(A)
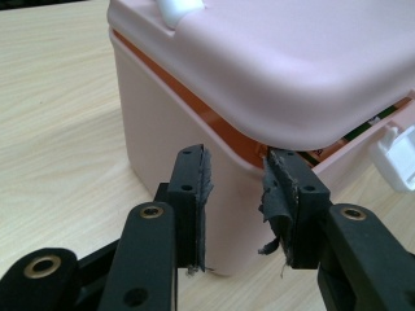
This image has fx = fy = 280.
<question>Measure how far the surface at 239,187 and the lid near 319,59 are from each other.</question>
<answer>The direct distance between the surface at 239,187 and the lid near 319,59 works out to 5.3 cm.</answer>
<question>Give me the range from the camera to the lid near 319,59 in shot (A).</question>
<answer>The estimated depth of the lid near 319,59 in shot (A) from the camera is 9.2 cm.</answer>
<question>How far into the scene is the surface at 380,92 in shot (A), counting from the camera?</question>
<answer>The surface at 380,92 in shot (A) has a depth from the camera of 11.0 cm.</answer>
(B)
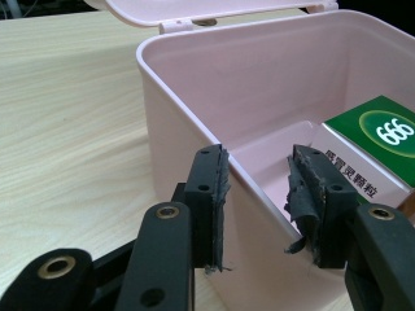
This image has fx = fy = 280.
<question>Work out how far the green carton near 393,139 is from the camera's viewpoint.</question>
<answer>The distance between the lens and the green carton near 393,139 is 19.4 cm.</answer>
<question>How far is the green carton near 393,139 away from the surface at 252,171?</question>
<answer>The surface at 252,171 lies at a distance from the green carton near 393,139 of about 12.0 cm.</answer>
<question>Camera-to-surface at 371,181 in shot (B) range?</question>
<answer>In camera coordinates, the surface at 371,181 in shot (B) has a depth of 18.4 cm.</answer>
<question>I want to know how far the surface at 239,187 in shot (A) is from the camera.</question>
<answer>As far as I can tell, the surface at 239,187 in shot (A) is 10.8 cm from the camera.</answer>
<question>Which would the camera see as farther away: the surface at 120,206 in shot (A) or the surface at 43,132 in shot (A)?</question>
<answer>As for the surface at 120,206 in shot (A) and the surface at 43,132 in shot (A), the farther away is the surface at 43,132 in shot (A).</answer>
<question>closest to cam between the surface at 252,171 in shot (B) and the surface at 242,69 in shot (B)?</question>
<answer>Looking at the surface at 252,171 in shot (B) and the surface at 242,69 in shot (B), the camera sits closer to the surface at 242,69 in shot (B).</answer>
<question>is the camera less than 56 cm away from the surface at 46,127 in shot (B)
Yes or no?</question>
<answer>yes</answer>
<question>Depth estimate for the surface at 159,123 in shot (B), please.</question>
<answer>The surface at 159,123 in shot (B) lies at roughly 16.4 cm from the camera.</answer>
